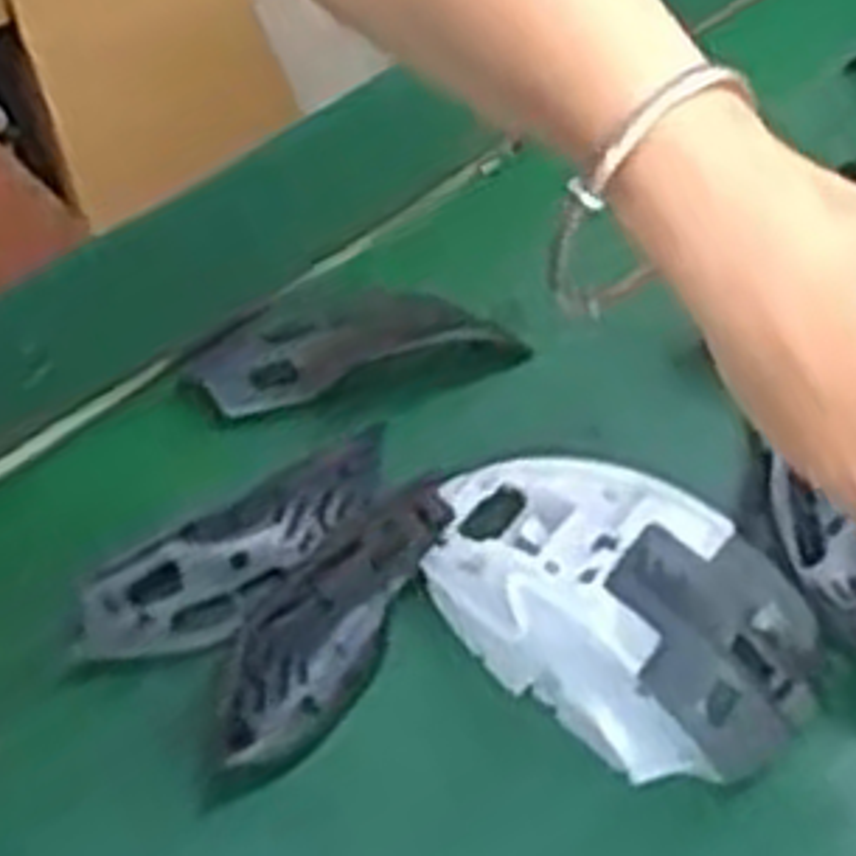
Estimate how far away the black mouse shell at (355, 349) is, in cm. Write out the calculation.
Opposite edges: (180, 387), (497, 321)
Real span ≈ 9.7 cm
Span in the image = √((497 − 180)² + (387 − 321)²) = 324 px
Focal length ≈ 1960 px
Depth = focal length × real span / span in the image = 1960 × 9.7 / 324 = 58.7 cm
